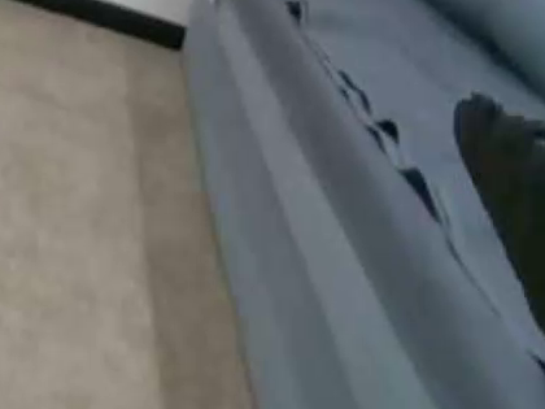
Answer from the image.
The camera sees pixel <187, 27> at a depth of 1461 millimetres.
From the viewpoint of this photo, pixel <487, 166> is 125 millimetres away.
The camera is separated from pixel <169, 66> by 1395 millimetres.
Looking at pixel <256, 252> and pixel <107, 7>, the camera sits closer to pixel <256, 252>.
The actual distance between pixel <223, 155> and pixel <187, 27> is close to 575 millimetres.
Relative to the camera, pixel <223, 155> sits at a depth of 961 millimetres.
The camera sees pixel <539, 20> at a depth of 1016 millimetres.
